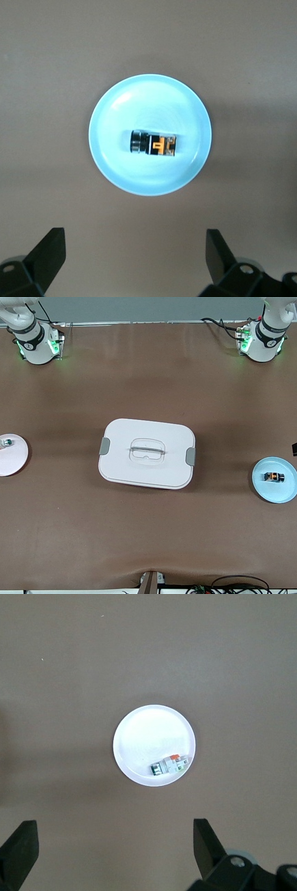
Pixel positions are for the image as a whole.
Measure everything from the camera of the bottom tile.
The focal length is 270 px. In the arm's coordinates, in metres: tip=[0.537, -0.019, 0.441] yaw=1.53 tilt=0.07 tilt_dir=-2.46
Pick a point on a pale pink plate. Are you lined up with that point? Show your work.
Pale pink plate: at (149, 733)
Going straight down, the gripper lands at: (135, 741)
Offset right in the picture: about 0.031 m
Offset up in the picture: about 0.017 m
Picture right, in the arm's axes = (cos(yaw), sin(yaw)) = (cos(1.53), sin(1.53)) = (0.041, 0.999)
Picture up, in the arm's axes = (-sin(yaw), cos(yaw)) = (-0.999, 0.041)
Move = offset right * picture right + offset up * picture up = 0.031 * (0.041, 0.999) + 0.017 * (-0.999, 0.041) = (-0.016, 0.032) m
New position = tip + move = (0.537, -0.019) + (-0.016, 0.032) = (0.521, 0.013) m
Length of the move = sqrt((-0.016)^2 + 0.032^2) = 0.036 m
Lined up (within 0.02 m)? 0.036 >= 0.02, so no
